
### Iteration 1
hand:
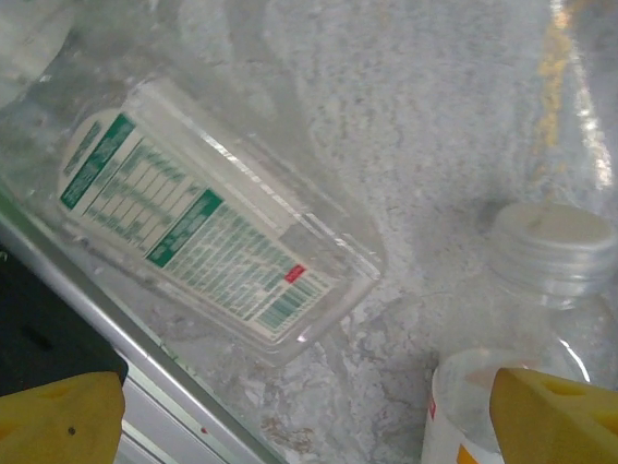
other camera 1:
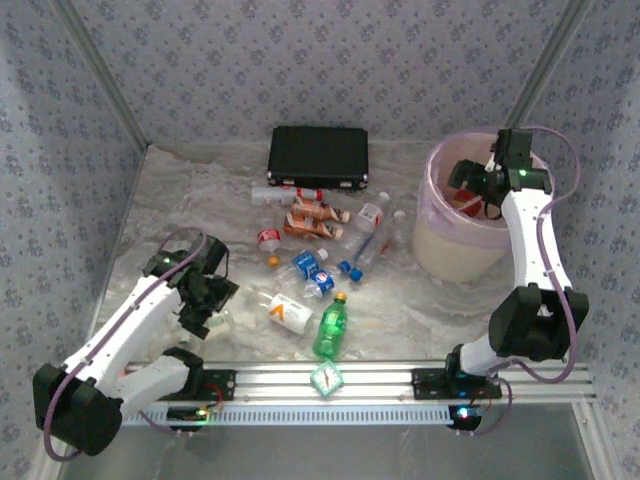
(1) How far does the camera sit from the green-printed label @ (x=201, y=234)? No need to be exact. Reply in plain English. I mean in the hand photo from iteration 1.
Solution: Along the camera's viewing axis, the green-printed label @ (x=201, y=234) is 0.11 m out.

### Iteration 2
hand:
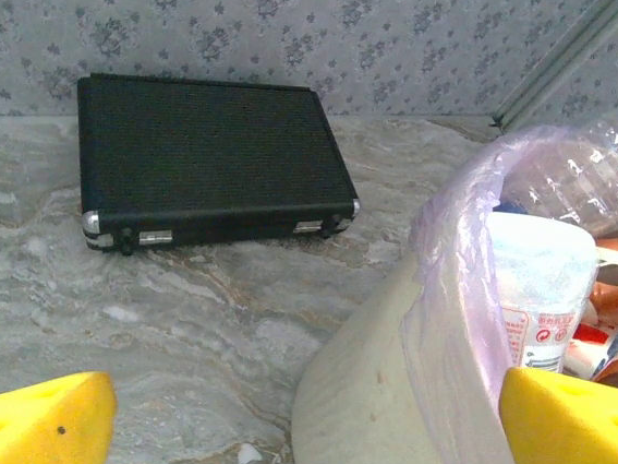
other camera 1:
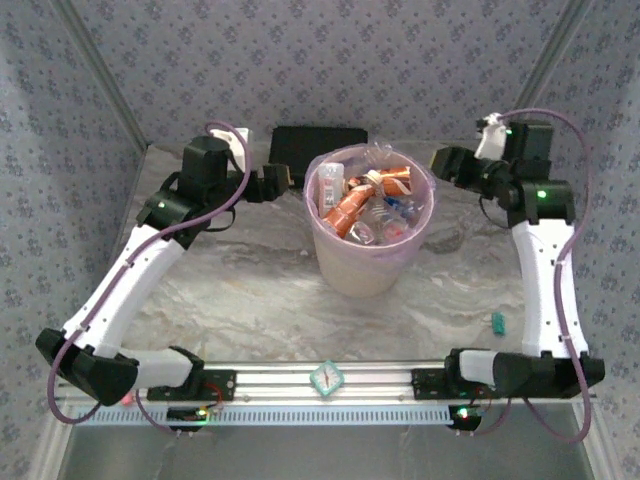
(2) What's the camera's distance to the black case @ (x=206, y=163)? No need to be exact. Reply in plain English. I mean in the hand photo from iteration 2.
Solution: The camera sees the black case @ (x=206, y=163) at a depth of 0.46 m.
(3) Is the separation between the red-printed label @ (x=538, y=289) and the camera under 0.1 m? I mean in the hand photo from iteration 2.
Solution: nope
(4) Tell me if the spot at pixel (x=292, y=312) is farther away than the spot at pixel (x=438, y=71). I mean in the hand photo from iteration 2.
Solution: nope
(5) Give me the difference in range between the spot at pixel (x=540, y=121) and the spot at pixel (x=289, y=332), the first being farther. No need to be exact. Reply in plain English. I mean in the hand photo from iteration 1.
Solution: From the viewpoint, the spot at pixel (x=540, y=121) is farther than the spot at pixel (x=289, y=332) by approximately 0.04 m.
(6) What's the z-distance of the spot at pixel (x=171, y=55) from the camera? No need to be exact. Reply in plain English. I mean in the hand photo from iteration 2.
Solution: From the lens, the spot at pixel (x=171, y=55) is about 0.51 m away.
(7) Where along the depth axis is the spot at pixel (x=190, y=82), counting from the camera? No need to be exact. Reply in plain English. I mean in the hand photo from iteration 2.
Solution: The depth of the spot at pixel (x=190, y=82) is 0.52 m.
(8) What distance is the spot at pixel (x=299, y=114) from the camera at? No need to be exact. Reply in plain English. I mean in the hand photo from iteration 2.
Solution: The range from the camera to the spot at pixel (x=299, y=114) is 0.55 m.
